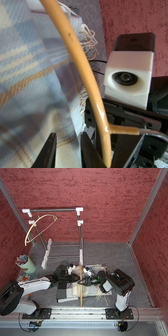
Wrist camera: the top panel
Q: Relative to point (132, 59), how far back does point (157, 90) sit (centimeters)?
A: 9.5cm.
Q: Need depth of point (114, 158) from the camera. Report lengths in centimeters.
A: 9.6cm.
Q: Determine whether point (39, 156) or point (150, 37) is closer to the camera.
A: Point (39, 156).
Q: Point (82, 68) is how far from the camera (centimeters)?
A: 6.1cm.
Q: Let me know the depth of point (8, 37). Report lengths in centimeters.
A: 5.7cm.
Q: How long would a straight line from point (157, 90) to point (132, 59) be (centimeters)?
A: 12.7cm.
